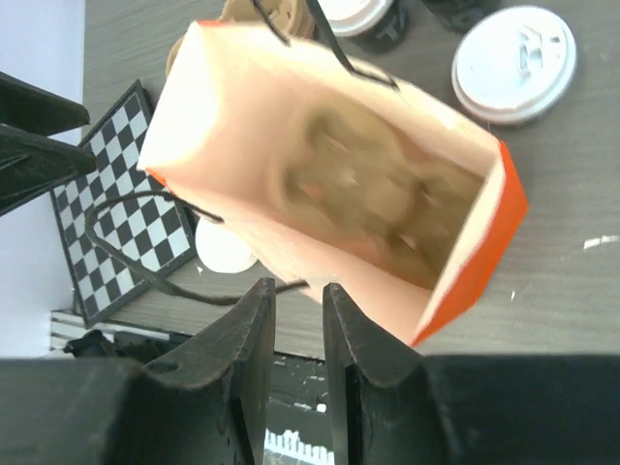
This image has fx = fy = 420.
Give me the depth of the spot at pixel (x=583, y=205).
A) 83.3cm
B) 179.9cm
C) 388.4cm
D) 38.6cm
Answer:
D
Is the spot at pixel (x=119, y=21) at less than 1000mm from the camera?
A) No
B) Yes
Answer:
B
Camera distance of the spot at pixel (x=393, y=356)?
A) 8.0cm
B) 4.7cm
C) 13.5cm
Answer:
A
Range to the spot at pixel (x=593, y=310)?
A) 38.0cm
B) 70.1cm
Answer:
A
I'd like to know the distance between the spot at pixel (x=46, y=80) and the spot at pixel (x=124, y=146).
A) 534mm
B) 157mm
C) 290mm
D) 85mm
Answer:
C
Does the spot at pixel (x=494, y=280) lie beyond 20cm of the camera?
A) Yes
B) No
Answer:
A
